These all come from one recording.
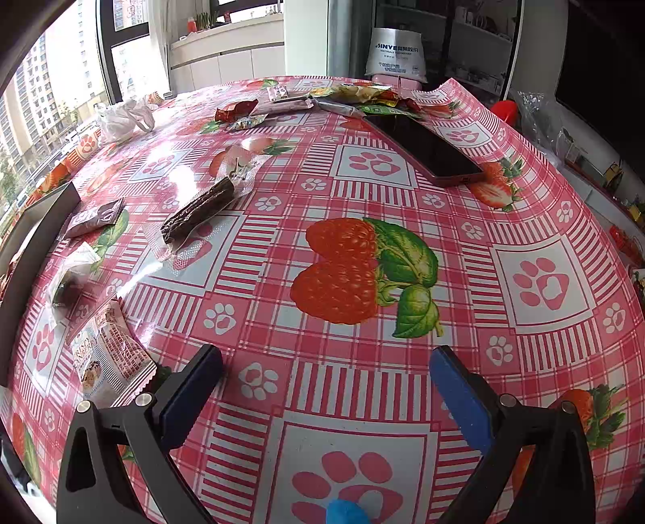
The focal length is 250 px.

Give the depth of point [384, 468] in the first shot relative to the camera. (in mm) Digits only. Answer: 80
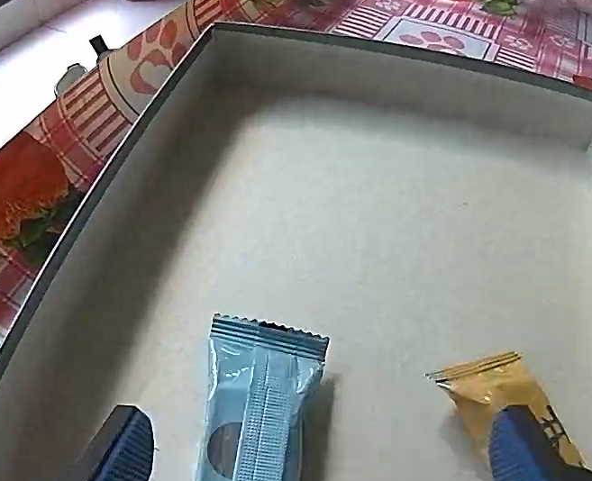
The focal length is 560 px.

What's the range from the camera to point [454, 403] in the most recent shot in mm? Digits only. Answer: 168
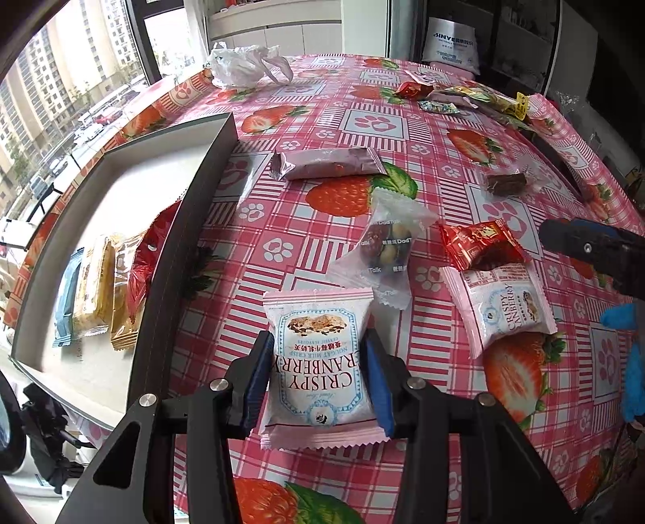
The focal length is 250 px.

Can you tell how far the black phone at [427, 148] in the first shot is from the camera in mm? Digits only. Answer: 217
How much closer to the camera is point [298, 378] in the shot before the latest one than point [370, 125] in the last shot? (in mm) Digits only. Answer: 75
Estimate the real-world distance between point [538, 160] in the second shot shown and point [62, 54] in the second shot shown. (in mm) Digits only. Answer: 1435
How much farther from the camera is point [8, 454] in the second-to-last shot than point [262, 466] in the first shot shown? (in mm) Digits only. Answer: 62
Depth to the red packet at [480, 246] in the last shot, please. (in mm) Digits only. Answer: 121
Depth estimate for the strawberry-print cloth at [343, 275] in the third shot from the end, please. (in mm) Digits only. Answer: 138
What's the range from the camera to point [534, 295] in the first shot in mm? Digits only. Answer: 123
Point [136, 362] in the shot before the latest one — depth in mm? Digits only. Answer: 178
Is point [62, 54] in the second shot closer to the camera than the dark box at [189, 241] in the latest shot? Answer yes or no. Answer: No
